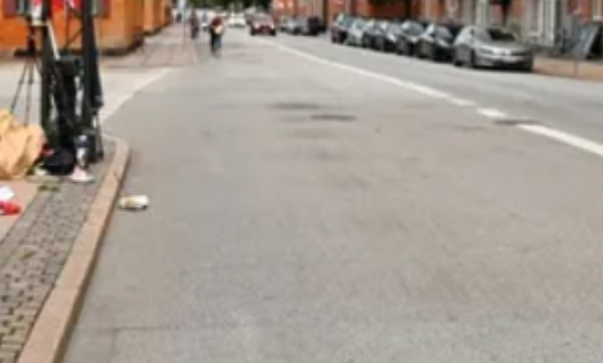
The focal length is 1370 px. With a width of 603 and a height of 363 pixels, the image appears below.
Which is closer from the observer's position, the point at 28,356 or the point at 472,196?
the point at 28,356

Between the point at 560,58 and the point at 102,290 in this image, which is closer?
the point at 102,290

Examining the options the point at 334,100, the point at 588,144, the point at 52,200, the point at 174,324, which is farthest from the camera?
the point at 334,100

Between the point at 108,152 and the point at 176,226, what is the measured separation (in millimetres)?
4480

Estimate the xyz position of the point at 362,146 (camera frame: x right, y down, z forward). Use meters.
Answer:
(0.70, -0.40, 15.69)

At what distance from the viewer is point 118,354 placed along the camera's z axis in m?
6.42

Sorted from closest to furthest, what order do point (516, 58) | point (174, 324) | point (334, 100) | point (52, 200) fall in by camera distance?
1. point (174, 324)
2. point (52, 200)
3. point (334, 100)
4. point (516, 58)

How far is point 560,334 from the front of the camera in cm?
668

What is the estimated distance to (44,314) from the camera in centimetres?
669

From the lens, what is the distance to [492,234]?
9.57 m

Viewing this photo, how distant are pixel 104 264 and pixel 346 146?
24.0 ft

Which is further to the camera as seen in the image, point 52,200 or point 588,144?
point 588,144

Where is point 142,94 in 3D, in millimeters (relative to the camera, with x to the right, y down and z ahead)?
(-3037, -1661, 26070)

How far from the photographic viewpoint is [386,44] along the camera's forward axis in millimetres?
57927

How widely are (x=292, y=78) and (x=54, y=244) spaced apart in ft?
74.1

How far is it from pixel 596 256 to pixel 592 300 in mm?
1334

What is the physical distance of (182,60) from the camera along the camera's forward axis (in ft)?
146

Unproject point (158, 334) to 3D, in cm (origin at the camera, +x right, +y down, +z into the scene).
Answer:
(-70, 75, 679)

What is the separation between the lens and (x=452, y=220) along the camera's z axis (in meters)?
10.2

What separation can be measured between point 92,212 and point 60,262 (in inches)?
78.1

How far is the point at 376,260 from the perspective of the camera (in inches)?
340

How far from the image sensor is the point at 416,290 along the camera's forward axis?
7729 millimetres

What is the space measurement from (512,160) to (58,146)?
190 inches
